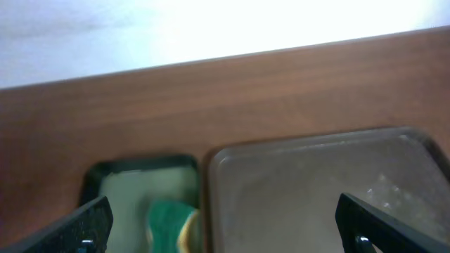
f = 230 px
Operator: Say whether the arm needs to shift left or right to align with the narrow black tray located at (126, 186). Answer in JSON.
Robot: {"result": "left"}
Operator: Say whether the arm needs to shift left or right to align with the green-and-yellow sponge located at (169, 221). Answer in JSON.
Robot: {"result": "left"}
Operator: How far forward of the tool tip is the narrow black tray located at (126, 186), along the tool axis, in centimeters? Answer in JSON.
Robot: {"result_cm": 23.9}
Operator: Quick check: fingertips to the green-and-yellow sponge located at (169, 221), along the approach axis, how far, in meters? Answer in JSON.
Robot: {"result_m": 0.168}
